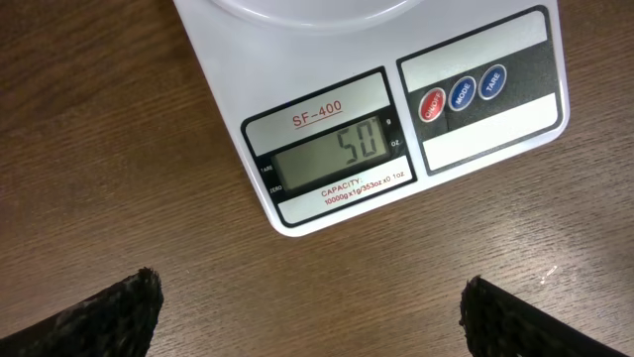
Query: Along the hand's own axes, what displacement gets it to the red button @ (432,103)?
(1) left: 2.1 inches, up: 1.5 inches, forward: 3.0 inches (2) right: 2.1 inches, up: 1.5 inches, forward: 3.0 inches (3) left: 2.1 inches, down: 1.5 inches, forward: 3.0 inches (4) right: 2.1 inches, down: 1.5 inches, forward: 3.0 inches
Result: 2
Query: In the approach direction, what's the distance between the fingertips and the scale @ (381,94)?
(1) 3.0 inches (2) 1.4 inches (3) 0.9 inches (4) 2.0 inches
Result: 1
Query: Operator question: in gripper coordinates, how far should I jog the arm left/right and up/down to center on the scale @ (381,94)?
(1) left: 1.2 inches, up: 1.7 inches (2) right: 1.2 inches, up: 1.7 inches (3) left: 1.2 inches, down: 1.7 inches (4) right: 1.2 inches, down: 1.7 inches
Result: 2
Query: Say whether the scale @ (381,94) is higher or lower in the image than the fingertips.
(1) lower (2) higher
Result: 2
